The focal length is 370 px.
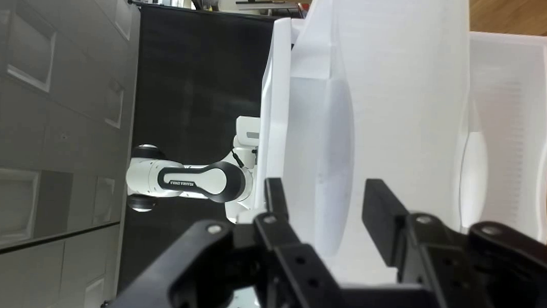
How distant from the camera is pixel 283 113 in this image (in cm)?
33.3

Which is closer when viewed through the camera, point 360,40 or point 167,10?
point 360,40

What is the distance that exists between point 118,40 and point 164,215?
9.769ft

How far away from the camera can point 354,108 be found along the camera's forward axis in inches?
13.36

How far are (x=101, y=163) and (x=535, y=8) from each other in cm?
422.7

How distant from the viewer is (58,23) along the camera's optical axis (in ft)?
10.435

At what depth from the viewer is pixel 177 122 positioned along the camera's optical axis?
7.592 ft

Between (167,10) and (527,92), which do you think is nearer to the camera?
(527,92)

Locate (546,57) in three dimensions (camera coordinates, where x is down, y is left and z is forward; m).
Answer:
(-0.090, -0.255, 0.363)

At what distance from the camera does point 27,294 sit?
2943 mm

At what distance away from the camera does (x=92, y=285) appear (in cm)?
399.6

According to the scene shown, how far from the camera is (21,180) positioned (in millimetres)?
2800

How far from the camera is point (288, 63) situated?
33.8cm

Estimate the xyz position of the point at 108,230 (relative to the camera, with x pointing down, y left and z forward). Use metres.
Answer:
(0.890, 1.928, 4.292)

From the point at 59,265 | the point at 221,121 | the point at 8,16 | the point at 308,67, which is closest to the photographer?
the point at 308,67

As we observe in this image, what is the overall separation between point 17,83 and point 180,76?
136.5 centimetres

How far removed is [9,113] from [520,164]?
315.6cm

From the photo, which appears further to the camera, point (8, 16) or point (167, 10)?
point (8, 16)

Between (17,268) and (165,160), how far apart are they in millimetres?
2467

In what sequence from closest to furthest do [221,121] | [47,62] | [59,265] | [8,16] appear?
1. [221,121]
2. [8,16]
3. [47,62]
4. [59,265]

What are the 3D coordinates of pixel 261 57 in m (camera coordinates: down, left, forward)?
(-0.617, 0.080, 2.395)

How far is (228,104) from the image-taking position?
2358 millimetres

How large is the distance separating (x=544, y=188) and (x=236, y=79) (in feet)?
7.001
